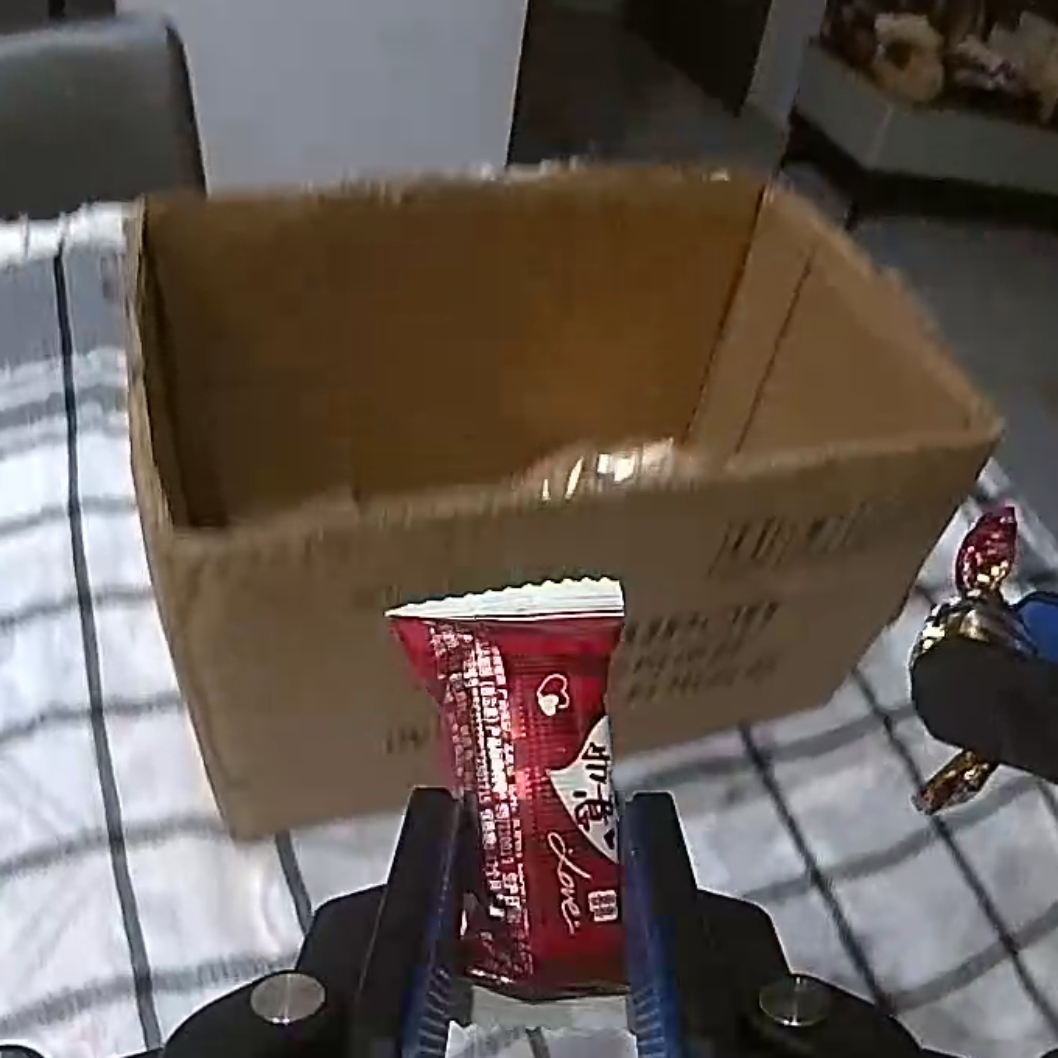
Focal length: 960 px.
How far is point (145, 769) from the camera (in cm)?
30.7
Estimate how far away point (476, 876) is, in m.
0.115
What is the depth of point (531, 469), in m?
0.410
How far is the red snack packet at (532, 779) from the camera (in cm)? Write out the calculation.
Actual span ≈ 5.2 cm
Edge pixels: (505, 612), (569, 1000)
Span in the image = √((569 − 505)² + (1000 − 612)²) = 393 px
Distance = focal length × actual span / span in the image = 960 × 5.2 / 393 = 12.7 cm
